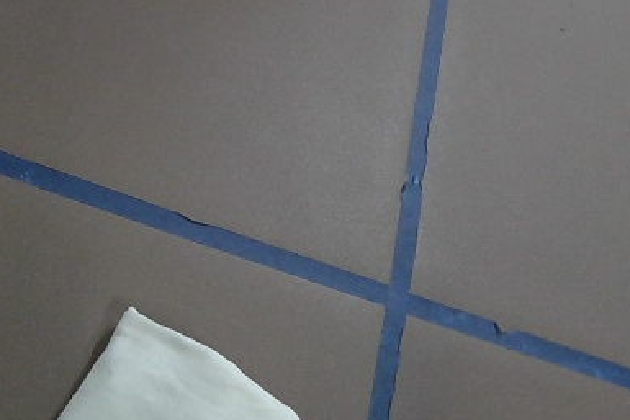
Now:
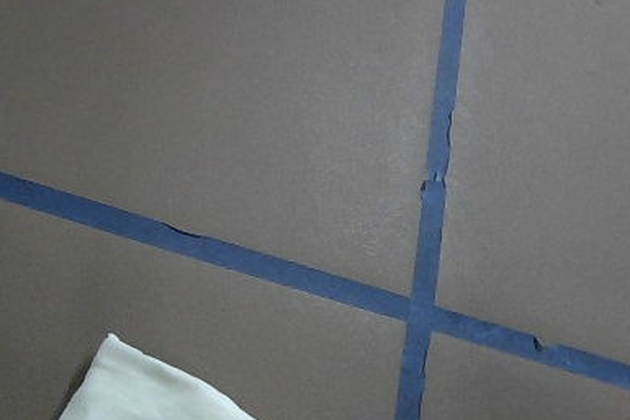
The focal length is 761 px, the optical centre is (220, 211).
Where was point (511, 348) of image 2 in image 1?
[475, 332]
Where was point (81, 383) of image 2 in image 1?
[105, 347]
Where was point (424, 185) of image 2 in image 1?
[404, 187]
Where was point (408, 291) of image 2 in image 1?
[387, 280]
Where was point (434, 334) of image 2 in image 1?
[408, 317]
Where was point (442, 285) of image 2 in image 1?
[417, 275]
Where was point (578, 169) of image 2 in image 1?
[539, 177]
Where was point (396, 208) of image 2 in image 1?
[379, 206]
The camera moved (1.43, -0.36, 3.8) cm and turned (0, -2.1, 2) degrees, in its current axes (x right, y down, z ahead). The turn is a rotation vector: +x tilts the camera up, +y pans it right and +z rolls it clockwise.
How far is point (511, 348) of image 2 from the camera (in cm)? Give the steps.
Match in image 1: (475, 332)
Lens distortion: small
Corrected for the turn = (475, 332) rotated by (0, 2.1, -2) degrees = (511, 324)
Parallax in y = 324 - 348 = -24 px
Pixels from centre = 324 - 211 = 113 px
Depth = (focal length × move down - pixels from centre × move ahead) / parallax = (761 × (-0.36) - 113 × 3.8) / (-24) = (-273.96 - 429.4) / (-24) = -703.36 / (-24) = 29.3 cm
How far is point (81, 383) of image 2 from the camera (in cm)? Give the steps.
Match in image 1: (105, 347)
Lens distortion: small
Corrected for the turn = (105, 347) rotated by (0, 2.1, -2) degrees = (138, 350)
Parallax in x = 138 - 81 = 57 px
Pixels from centre = 138 - 220 = -82 px
Depth = (focal length × move right - pixels from centre × move ahead) / parallax = (761 × 1.43 - (-82) × 3.8) / 57 = (1088.23 - (-311.6)) / 57 = 1399.83 / 57 = 24.6 cm
